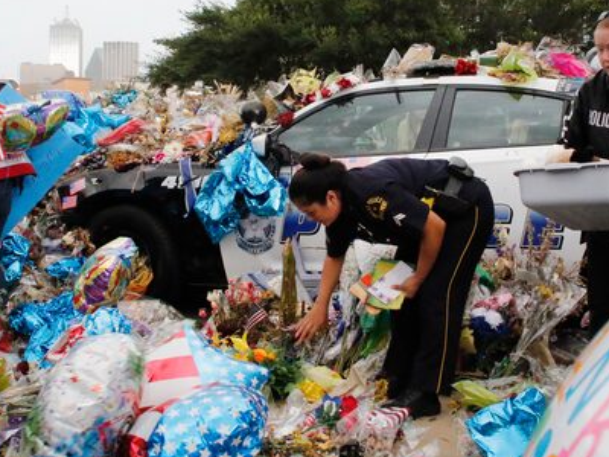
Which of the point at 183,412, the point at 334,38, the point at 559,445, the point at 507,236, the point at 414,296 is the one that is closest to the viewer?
the point at 559,445

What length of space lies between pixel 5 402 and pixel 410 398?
1649 mm

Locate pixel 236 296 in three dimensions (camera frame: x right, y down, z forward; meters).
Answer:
(-0.36, 0.36, 4.70)

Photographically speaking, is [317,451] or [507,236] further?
[507,236]

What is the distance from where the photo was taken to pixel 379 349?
439 cm

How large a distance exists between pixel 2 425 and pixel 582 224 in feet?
7.58

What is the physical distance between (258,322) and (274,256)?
0.78 metres

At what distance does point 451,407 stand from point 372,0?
17.4m

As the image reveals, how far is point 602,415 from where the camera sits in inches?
30.0

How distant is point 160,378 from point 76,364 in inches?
15.7

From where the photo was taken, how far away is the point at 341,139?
535cm

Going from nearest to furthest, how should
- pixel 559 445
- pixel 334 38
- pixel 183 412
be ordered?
pixel 559 445 < pixel 183 412 < pixel 334 38

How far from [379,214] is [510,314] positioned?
3.53 feet

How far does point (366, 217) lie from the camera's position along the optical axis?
12.2 feet

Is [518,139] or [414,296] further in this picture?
[518,139]

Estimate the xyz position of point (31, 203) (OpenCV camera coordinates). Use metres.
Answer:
(-1.48, -0.14, 4.81)

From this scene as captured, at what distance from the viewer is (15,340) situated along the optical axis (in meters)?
4.82

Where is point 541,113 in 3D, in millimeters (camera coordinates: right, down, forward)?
(1314, -639, 4941)

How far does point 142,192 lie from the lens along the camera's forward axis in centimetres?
570

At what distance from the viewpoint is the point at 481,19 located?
793 inches

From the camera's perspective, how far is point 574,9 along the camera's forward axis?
19.3 m

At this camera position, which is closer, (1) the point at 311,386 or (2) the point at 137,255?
(1) the point at 311,386

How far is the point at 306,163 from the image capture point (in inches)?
148
